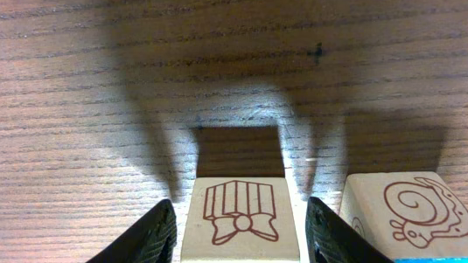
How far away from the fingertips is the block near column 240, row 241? 2.1 cm in a straight line.
